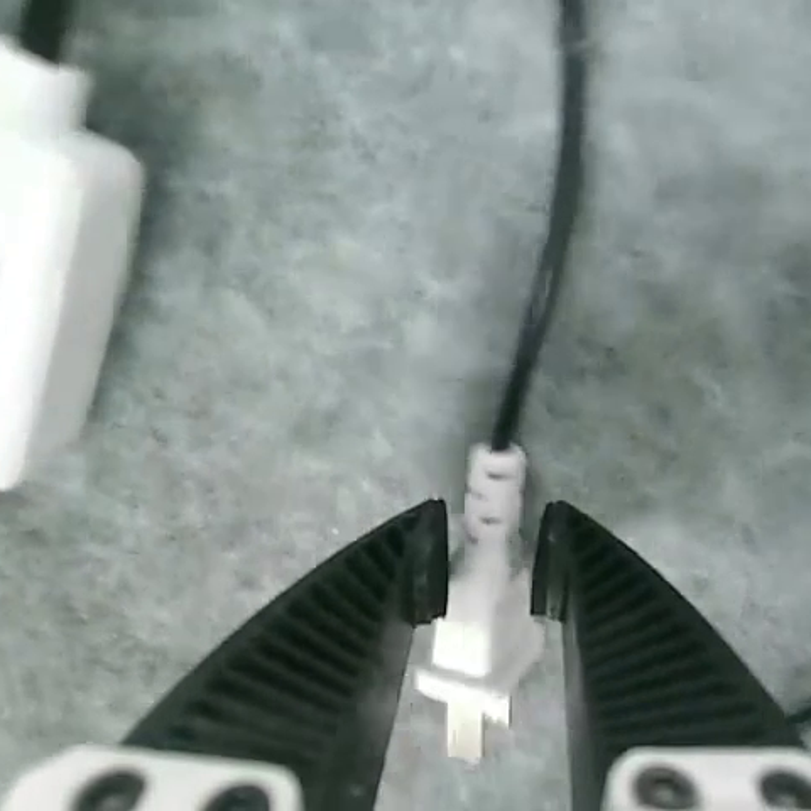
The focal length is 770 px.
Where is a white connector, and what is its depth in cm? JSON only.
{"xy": [46, 195], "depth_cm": 10.7}
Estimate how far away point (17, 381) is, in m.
0.12
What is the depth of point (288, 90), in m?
0.11
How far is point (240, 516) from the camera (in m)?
0.14
